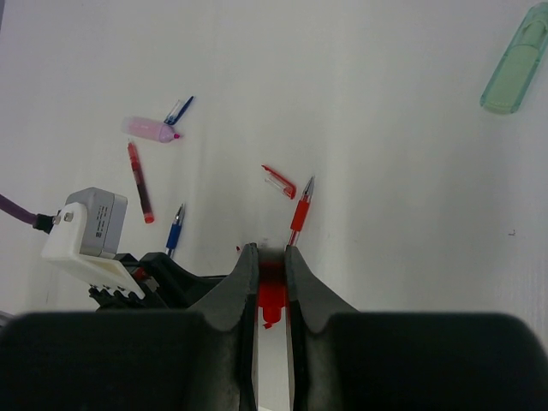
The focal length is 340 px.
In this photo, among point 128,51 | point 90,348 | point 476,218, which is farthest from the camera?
point 128,51

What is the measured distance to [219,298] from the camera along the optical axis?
8.7 centimetres

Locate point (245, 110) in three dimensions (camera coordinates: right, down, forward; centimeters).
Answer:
(-3.6, -10.9, 37.1)

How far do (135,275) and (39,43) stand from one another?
1.966 feet

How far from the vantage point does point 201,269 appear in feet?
1.233

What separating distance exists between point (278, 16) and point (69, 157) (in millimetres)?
377

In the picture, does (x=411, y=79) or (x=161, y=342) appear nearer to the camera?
(x=161, y=342)

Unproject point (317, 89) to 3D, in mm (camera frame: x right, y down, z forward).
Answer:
(40, -119, 334)

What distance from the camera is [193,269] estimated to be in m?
0.382

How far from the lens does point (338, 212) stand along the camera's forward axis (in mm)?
311

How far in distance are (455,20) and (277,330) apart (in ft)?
1.051

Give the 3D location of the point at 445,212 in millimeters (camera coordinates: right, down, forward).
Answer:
(137, 3, 271)

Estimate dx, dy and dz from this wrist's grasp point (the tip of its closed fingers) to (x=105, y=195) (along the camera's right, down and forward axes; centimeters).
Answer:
(-10.4, -2.8, 5.7)

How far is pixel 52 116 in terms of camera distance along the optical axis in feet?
1.789

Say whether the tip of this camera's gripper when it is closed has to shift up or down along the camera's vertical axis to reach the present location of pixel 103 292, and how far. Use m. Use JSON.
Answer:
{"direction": "down", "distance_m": 0.040}

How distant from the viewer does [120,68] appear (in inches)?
18.80

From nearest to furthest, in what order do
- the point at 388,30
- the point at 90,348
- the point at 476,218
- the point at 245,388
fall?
the point at 90,348 < the point at 245,388 < the point at 476,218 < the point at 388,30

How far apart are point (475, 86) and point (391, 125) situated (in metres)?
0.070

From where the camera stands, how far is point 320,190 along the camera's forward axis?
1.055ft

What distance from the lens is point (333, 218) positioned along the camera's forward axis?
1.027 ft

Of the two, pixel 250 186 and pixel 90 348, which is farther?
pixel 250 186

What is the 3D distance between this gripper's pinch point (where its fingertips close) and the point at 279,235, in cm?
18.7

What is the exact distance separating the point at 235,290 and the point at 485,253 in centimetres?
23.7

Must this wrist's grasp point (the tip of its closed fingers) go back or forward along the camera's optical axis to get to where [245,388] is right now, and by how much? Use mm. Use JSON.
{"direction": "back", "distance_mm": 78}

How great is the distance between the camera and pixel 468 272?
0.259m

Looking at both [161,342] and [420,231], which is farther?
[420,231]
